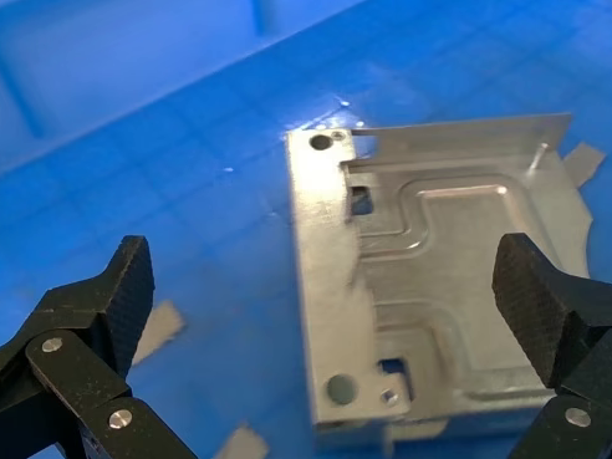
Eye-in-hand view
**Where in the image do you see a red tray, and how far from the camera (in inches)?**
not in view

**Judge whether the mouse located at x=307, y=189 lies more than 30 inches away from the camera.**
not in view

**What is the depth value of the spot at pixel x=187, y=363? A rough figure will do.**
12 inches

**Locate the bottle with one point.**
not in this picture

**Locate the blue tray and estimate the distance from the camera (inches).**
x=4, y=122, 15 inches

